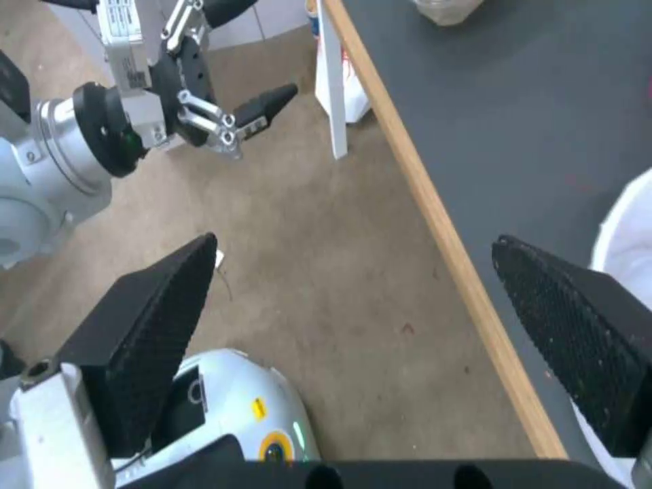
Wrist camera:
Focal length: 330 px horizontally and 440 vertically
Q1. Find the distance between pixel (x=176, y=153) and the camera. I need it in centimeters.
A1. 144.5

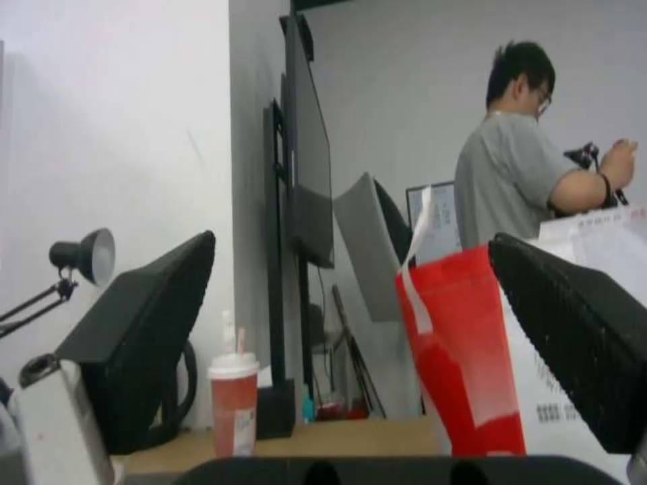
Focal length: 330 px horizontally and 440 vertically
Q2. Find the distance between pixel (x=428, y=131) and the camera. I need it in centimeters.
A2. 315.5

